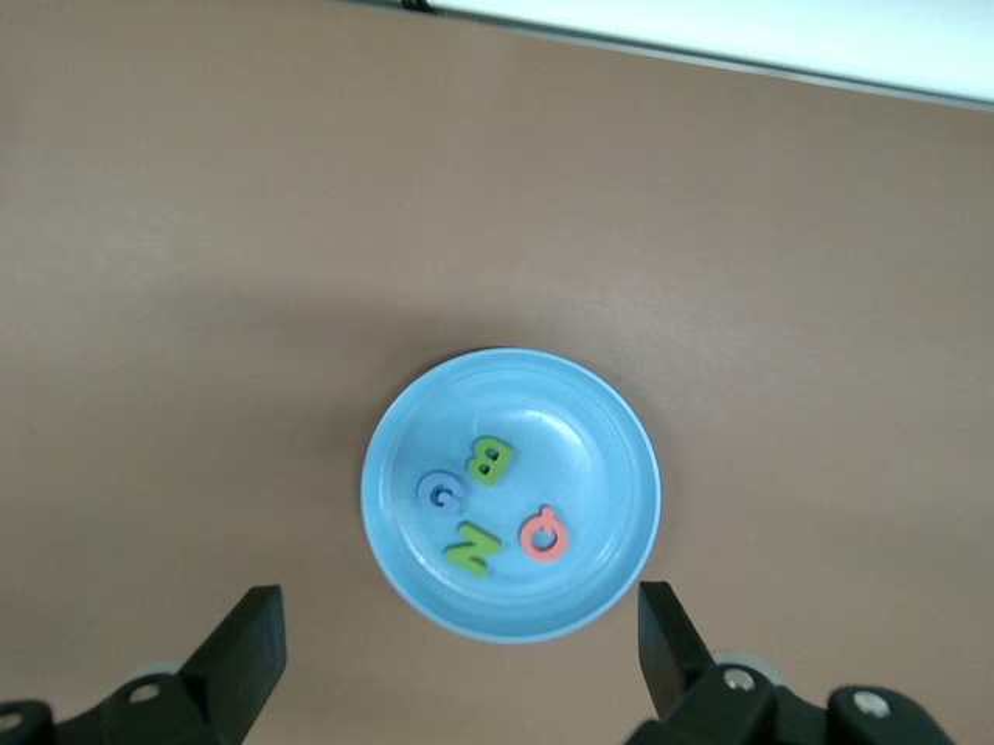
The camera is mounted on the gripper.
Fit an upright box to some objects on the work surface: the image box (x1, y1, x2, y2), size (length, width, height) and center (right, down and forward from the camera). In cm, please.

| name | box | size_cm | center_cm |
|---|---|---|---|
| blue plate | [362, 349, 662, 643] | [19.3, 19.3, 2.1] | [0.8, 8.4, 40.9] |

